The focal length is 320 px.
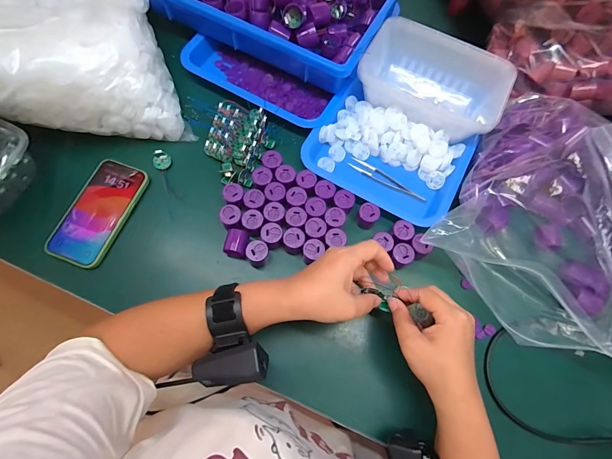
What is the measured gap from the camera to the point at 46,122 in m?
0.435

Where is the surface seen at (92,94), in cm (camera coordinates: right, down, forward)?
(-26.9, -17.1, 40.6)

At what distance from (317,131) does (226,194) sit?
16.7 cm

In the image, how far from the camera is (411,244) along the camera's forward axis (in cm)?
42.3

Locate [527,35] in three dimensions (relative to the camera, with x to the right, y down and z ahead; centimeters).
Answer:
(34.1, -29.9, 49.6)

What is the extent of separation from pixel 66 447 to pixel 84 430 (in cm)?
1.7

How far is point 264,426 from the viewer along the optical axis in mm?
284

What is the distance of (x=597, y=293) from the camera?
0.405 m

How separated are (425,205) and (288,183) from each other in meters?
0.201

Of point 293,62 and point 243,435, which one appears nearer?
point 243,435

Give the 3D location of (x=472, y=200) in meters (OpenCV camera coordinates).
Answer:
(0.223, -0.038, 0.430)

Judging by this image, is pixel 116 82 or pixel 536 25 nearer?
pixel 116 82

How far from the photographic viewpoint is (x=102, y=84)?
1.326ft

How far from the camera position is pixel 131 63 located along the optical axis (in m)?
0.419

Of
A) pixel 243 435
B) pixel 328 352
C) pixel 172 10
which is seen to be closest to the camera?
pixel 243 435

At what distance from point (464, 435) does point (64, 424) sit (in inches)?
12.82

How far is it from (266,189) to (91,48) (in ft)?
0.898

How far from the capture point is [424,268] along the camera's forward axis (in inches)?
18.10

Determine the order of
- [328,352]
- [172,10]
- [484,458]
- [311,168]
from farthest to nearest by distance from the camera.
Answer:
1. [172,10]
2. [311,168]
3. [328,352]
4. [484,458]

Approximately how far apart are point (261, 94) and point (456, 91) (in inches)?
12.91

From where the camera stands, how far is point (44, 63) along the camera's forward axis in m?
0.373

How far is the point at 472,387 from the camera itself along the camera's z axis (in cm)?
30.6

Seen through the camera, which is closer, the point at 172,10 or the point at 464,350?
the point at 464,350
